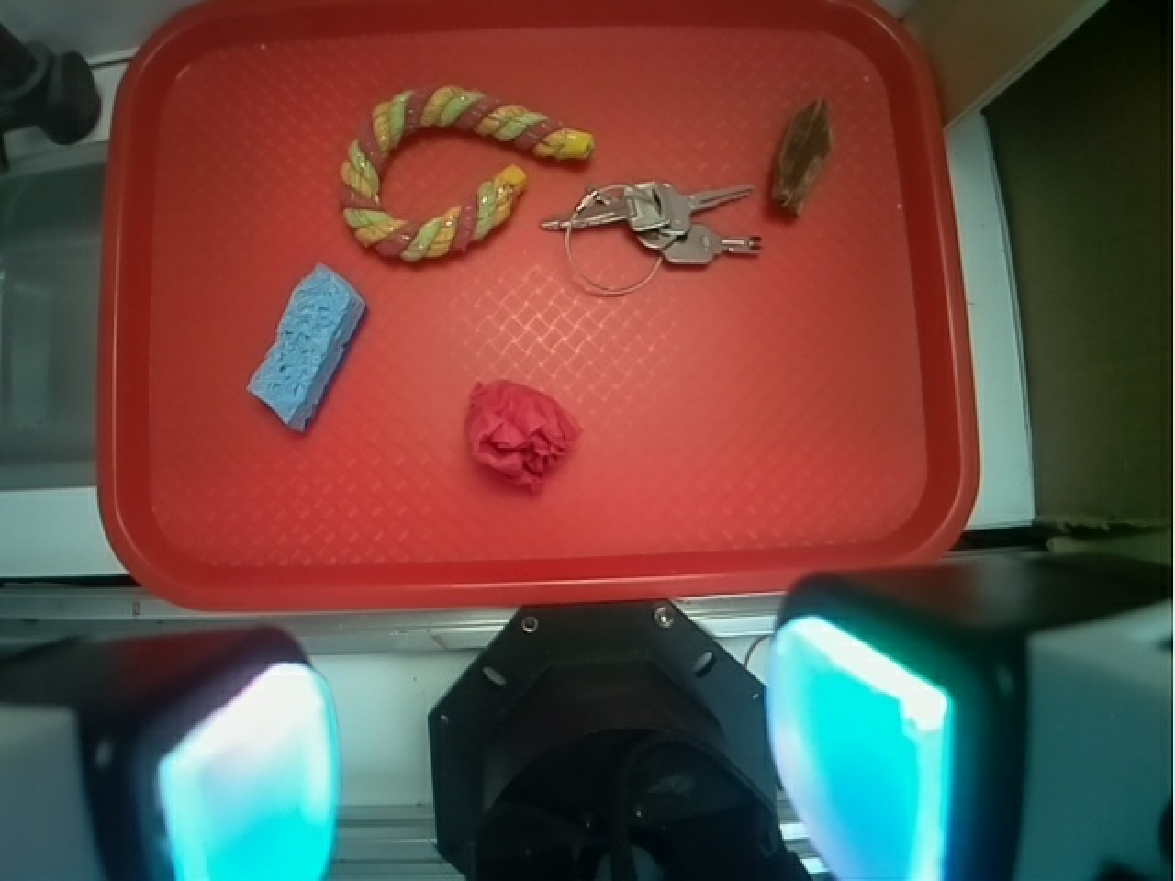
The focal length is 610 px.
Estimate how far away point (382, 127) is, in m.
0.281
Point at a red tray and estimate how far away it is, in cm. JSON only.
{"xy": [918, 368], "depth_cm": 29.9}
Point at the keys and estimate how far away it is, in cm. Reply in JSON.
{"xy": [652, 217], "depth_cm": 28.9}
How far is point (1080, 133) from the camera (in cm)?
26.0
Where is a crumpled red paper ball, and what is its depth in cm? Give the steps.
Pixel: (522, 432)
Endpoints: (490, 470), (541, 391)
Apparent span = sqrt((541 - 490)^2 + (470 - 391)^2) = 94 px
Physical span ≈ 4.0 cm
Depth = focal length * physical span / apparent span = 610 * 4.0 / 94 = 26.0 cm
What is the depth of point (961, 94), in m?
0.282
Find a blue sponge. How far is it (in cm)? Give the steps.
Pixel: (305, 344)
Endpoints: (274, 412), (342, 277)
Apparent span = sqrt((342 - 274)^2 + (412 - 277)^2) = 151 px
Physical span ≈ 6.8 cm
Depth = focal length * physical span / apparent span = 610 * 6.8 / 151 = 27.5 cm
